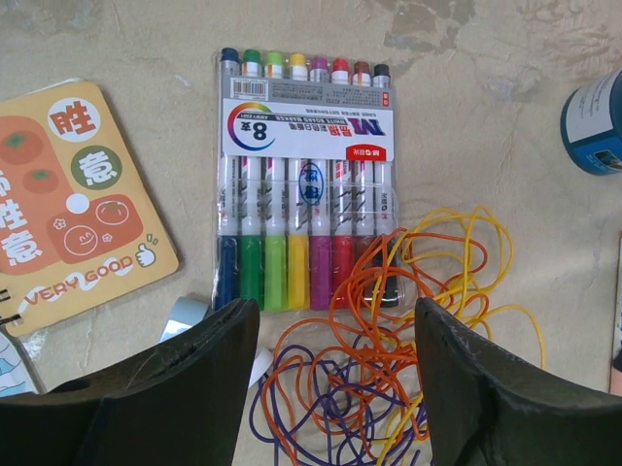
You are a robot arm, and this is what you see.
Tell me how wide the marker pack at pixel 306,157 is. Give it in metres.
That'd be about 0.096 metres.
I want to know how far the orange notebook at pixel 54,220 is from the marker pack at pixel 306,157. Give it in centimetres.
Estimated: 12.4 centimetres.
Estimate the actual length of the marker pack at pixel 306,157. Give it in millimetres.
It measures roughly 140 millimetres.
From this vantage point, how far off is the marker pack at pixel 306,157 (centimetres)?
About 22.4 centimetres from the camera.
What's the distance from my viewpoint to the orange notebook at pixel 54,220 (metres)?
Estimated at 0.196 metres.
